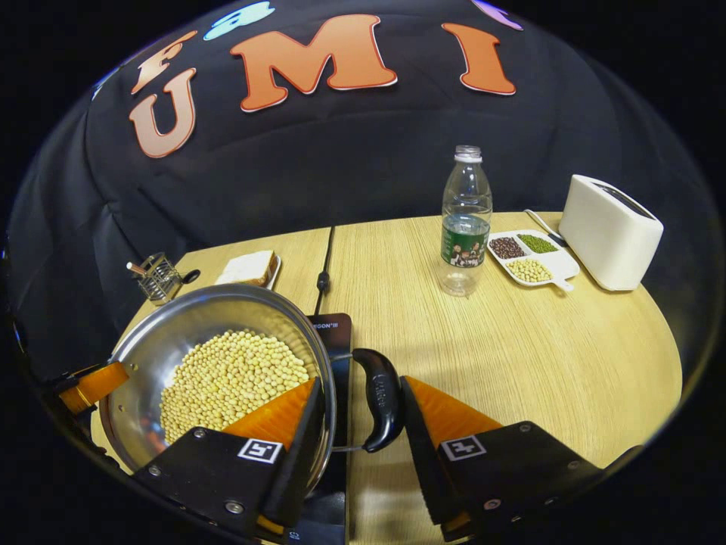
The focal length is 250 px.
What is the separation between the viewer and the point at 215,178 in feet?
1.664

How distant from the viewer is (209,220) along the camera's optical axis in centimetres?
60.3

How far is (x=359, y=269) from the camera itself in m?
0.424

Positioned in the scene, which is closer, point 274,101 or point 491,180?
point 274,101

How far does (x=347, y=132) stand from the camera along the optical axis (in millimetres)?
464

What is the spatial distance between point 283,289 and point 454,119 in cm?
58.0

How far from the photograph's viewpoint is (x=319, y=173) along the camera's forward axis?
53.6 cm

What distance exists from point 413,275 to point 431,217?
230mm

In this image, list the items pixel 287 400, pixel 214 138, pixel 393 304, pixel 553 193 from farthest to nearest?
1. pixel 553 193
2. pixel 214 138
3. pixel 393 304
4. pixel 287 400

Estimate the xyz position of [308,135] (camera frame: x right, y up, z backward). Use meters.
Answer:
(-0.122, 0.353, -0.461)

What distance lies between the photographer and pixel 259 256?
0.432 metres

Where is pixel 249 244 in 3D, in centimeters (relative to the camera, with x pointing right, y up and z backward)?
(-29.0, 8.4, -56.9)

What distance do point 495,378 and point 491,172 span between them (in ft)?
1.868

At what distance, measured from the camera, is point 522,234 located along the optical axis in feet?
1.360

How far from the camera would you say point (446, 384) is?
22.9cm

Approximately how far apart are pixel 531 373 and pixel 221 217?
0.785 m

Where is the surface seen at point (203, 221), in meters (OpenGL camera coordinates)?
(-0.477, 0.178, -0.602)

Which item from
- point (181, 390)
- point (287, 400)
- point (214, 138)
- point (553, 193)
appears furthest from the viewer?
point (553, 193)

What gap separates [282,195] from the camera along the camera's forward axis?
57.0 centimetres

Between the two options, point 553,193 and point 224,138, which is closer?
point 224,138

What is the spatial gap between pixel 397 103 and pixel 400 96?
0.022 metres

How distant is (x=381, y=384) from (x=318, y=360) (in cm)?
4.3

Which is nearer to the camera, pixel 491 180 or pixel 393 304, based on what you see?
pixel 393 304
